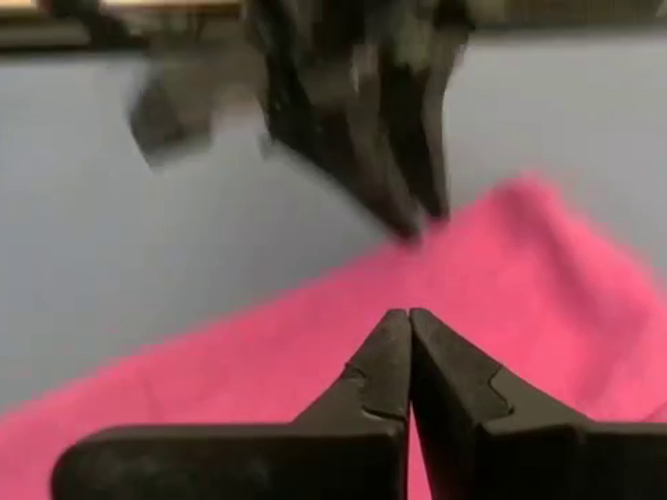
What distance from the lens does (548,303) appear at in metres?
0.209

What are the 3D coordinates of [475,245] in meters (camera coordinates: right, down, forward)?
(0.075, -0.003, 0.232)

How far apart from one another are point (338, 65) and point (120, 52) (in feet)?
0.934

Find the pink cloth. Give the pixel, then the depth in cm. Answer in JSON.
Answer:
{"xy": [546, 290], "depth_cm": 21.3}

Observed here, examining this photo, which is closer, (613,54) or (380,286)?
(380,286)

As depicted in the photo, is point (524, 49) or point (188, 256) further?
point (524, 49)

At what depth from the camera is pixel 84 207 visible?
26.7cm

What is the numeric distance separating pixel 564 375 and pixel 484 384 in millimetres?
145

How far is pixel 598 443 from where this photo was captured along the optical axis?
34 mm

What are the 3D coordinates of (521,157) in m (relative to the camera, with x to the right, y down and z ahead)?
(0.116, -0.057, 0.268)

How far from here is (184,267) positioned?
236mm

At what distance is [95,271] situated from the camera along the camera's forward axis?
23.9 cm

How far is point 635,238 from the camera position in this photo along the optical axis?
0.741 feet

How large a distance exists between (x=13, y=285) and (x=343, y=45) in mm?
202

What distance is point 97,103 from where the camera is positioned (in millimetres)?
331

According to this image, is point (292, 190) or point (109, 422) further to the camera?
point (292, 190)

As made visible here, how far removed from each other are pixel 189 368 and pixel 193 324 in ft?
0.072

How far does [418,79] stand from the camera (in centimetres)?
19.8
